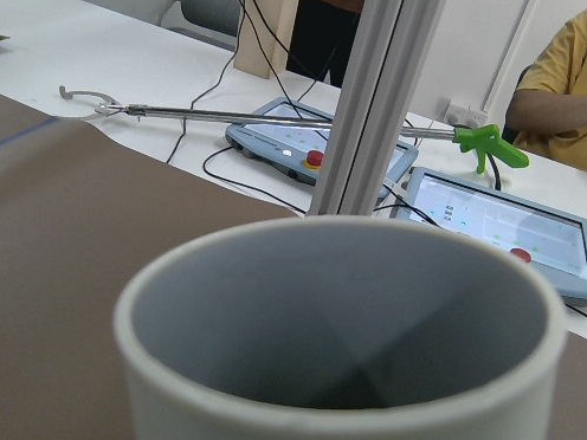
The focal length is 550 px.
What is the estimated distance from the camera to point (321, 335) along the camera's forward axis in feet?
0.502

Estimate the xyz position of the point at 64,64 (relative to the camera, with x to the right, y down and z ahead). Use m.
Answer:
(-0.460, -0.313, 1.087)

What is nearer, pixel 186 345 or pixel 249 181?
pixel 186 345

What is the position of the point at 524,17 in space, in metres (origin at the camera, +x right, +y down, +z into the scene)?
(0.896, -0.787, 2.124)

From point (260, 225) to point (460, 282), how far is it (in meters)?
0.051

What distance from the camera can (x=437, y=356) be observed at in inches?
5.48

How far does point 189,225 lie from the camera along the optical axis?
579 millimetres

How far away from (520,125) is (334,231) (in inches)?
51.56

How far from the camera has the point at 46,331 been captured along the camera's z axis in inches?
17.03

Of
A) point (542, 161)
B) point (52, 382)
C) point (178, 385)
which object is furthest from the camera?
point (542, 161)

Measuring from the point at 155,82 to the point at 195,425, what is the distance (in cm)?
109.5

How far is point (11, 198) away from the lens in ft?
1.834

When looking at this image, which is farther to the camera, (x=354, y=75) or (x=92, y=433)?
(x=354, y=75)

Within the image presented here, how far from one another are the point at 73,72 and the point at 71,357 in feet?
2.633

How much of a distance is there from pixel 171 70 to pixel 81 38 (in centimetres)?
23.5

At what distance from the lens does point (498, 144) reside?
3.174ft

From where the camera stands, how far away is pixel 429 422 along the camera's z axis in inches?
3.13

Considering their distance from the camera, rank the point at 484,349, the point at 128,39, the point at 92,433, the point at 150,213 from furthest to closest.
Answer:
the point at 128,39 → the point at 150,213 → the point at 92,433 → the point at 484,349

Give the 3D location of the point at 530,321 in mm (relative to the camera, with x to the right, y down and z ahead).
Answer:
(50, 21, 116)

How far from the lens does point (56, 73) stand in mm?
1045

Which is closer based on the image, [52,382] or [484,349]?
[484,349]

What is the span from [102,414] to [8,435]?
5.9 centimetres

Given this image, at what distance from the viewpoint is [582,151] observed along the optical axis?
1247 millimetres
